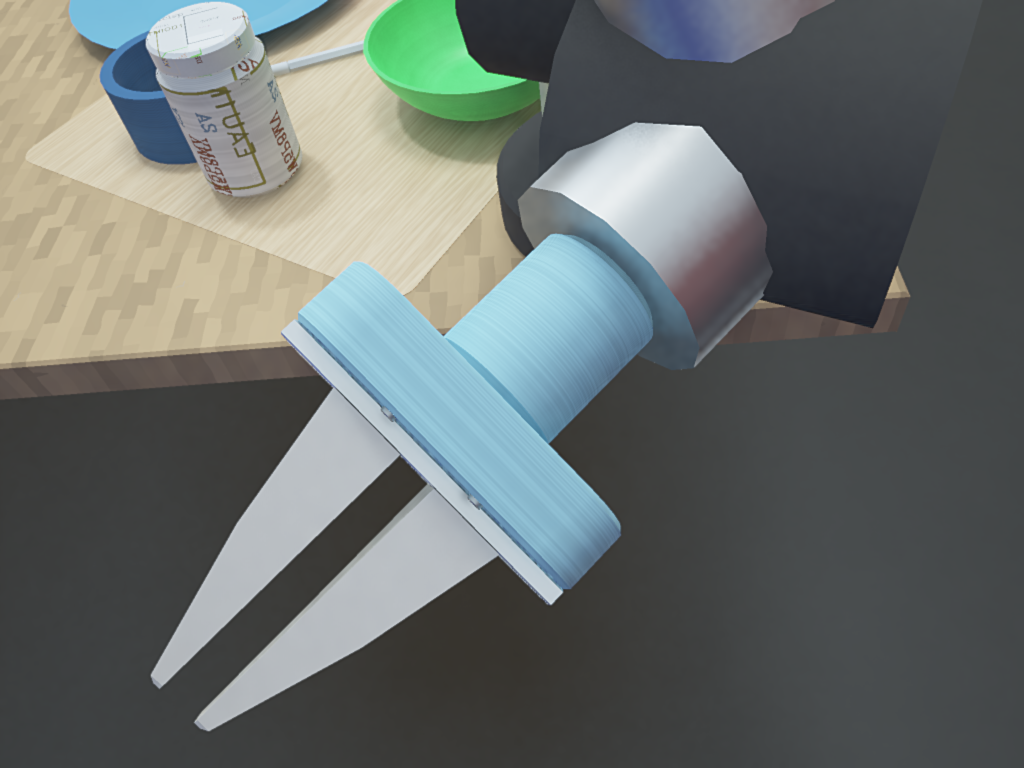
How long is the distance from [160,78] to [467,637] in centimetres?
75.9

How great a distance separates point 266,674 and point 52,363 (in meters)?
0.29

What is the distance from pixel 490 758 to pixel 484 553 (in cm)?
79.7

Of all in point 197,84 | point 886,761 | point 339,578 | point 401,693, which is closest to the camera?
point 339,578

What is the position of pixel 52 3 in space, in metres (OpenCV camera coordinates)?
(-0.391, -0.323, 0.706)

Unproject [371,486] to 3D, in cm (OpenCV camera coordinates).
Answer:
(-19.9, 14.5, 117.8)

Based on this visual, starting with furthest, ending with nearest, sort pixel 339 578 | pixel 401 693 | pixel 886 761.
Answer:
pixel 401 693, pixel 886 761, pixel 339 578

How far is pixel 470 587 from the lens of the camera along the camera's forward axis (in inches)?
42.00

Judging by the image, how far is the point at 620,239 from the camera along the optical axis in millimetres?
227

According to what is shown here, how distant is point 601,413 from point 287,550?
3.287 feet

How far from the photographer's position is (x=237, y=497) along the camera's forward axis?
119.1 centimetres

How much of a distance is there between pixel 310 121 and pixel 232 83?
0.11m

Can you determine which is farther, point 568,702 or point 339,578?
point 568,702

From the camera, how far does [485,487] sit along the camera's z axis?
22.3cm

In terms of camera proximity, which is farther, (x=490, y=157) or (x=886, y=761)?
(x=886, y=761)

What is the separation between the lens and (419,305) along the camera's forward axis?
0.44 meters

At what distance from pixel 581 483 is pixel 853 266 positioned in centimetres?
9.7

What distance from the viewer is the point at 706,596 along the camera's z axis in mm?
1026

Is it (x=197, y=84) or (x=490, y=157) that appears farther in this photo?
(x=490, y=157)

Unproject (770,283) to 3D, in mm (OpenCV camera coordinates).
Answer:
(79, -31, 253)

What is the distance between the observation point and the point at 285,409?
1282 mm

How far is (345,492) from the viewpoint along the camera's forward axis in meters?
0.23

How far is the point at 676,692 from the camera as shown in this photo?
3.147 ft
